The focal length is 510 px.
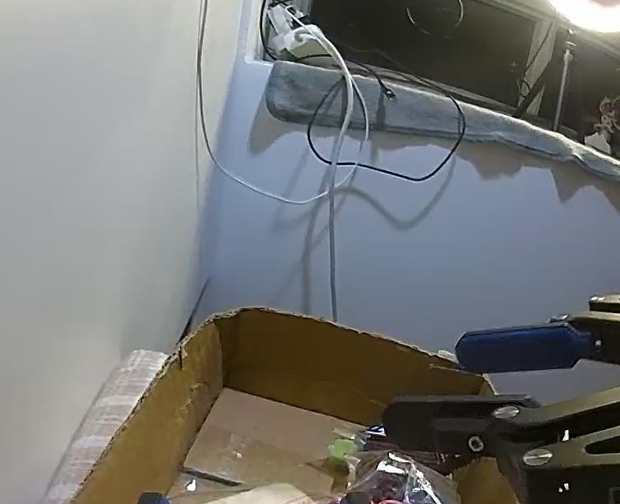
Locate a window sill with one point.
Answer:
(429,110)

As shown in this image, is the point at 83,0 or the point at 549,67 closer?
the point at 83,0

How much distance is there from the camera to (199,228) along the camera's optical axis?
0.590 metres

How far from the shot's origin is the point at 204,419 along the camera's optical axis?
27.6 cm

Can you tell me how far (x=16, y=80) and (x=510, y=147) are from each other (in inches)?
25.14

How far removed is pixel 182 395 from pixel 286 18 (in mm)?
697

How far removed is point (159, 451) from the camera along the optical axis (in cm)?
21.8

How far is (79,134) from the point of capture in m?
0.230

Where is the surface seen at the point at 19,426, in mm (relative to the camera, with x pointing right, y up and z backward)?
(-134, -75, -195)

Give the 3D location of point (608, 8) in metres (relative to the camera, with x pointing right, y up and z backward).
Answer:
(0.526, 0.465, -0.712)

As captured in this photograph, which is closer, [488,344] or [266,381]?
[488,344]

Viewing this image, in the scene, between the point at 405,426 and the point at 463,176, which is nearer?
the point at 405,426

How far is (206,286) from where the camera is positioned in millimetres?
757

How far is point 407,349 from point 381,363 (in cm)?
1.8

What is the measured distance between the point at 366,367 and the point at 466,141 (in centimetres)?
46.6

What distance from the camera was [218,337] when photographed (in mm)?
290

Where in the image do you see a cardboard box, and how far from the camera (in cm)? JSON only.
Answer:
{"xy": [210, 357], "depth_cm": 28.2}

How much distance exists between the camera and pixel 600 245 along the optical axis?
2.307ft

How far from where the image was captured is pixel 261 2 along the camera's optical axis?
26.83 inches
